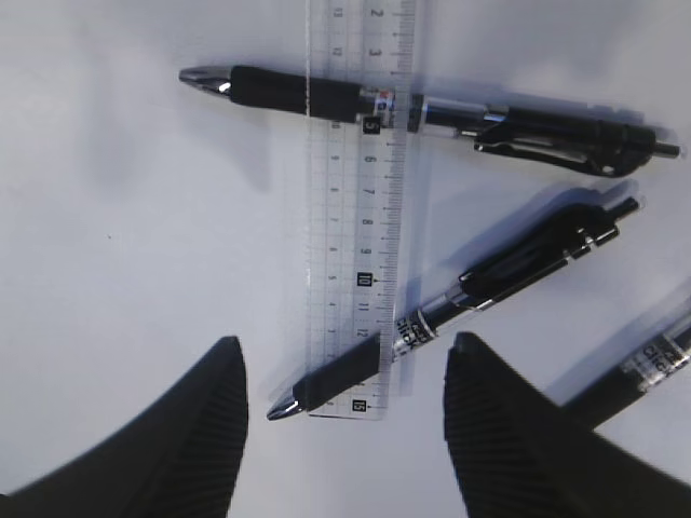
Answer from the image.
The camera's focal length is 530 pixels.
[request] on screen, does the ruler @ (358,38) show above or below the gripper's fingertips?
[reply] Above
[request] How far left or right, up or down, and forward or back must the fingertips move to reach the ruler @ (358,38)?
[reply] 6 millimeters to the right, 62 millimeters up, 68 millimeters forward
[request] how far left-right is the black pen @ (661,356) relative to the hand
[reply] 106 millimeters to the right
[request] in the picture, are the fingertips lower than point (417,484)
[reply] No
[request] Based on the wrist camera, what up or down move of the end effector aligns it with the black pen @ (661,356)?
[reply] 35 millimeters down
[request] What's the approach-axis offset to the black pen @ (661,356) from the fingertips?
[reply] About 42 millimeters
